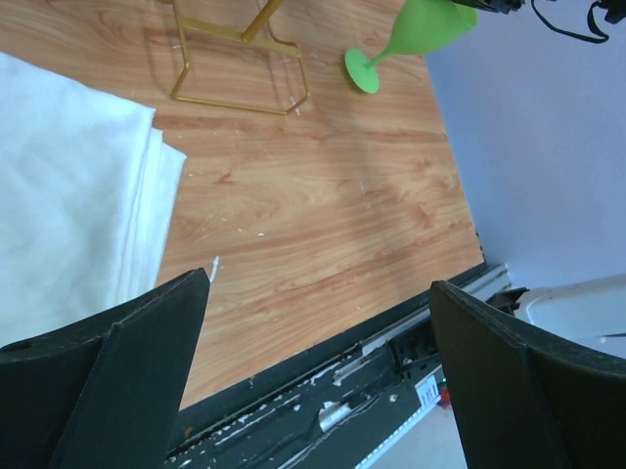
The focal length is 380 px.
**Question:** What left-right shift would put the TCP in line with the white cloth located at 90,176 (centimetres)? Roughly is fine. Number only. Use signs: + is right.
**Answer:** -19

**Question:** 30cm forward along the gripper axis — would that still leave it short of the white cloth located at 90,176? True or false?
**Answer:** False

